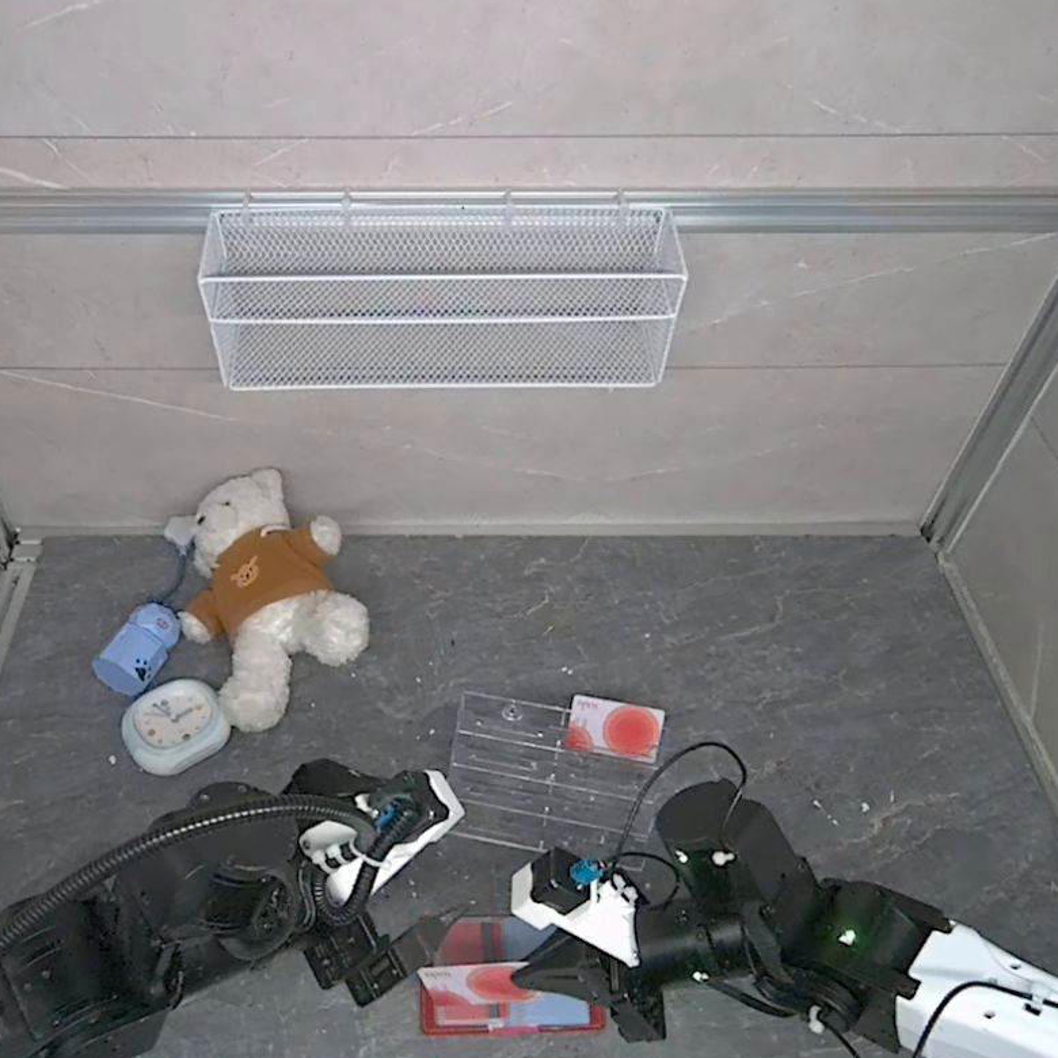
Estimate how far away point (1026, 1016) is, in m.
0.50
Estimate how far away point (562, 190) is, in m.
0.93
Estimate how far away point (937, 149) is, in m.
0.91
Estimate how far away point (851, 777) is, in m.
1.02
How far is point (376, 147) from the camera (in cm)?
90.1
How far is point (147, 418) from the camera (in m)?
1.13
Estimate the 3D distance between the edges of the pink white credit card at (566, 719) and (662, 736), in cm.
9.1
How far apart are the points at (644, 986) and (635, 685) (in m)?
0.47
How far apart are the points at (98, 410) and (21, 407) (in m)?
0.09
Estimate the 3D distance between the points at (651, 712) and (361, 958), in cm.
45.9
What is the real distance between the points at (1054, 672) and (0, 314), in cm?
120.7
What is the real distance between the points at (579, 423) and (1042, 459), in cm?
50.8
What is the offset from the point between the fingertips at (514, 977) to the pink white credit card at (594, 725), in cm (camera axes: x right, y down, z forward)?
9.6, -16.1, 21.7
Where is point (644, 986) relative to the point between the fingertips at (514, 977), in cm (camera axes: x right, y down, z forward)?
8.1, -1.6, -6.3
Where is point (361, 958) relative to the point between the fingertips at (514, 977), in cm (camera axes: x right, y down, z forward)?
-10.1, -7.0, -16.5
